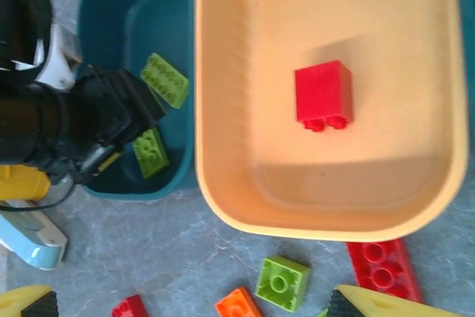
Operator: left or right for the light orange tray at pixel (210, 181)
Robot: right
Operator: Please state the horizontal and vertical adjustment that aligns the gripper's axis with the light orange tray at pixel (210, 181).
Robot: 1.4 cm to the right, 5.2 cm down
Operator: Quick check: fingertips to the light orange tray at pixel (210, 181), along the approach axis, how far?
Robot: 16.5 cm
